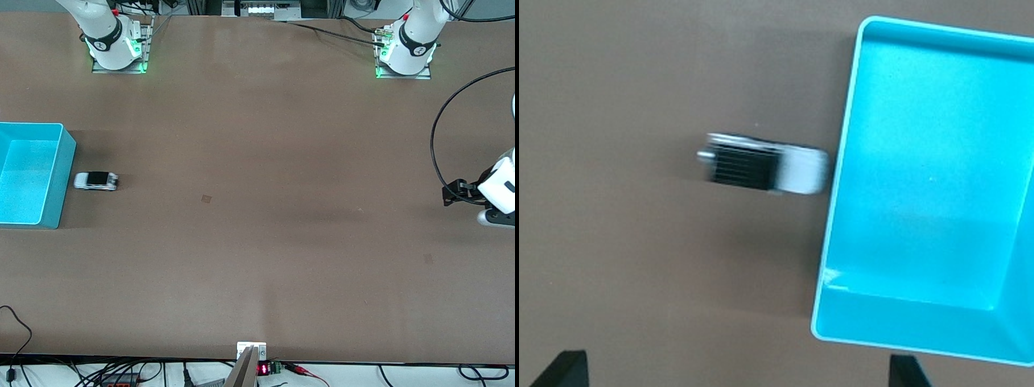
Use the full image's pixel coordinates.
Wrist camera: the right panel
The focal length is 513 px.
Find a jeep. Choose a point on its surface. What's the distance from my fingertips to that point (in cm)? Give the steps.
Where the fingertips would meet: at (743, 367), depth ≈ 16.4 cm
Jeep: at (762, 166), depth ≈ 53.5 cm
Forward = object depth - fingertip depth = 53.5 - 16.4 = 37.1 cm
Right of the fingertips ≈ -0.4 cm
Down from the fingertips ≈ -7.5 cm
Total distance = √(forward² + right² + down²) = √(37.1² + (-0.4)² + (-7.5)²) = 37.9 cm
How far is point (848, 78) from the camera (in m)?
0.559
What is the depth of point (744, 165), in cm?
53.5
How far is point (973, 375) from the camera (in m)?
0.642
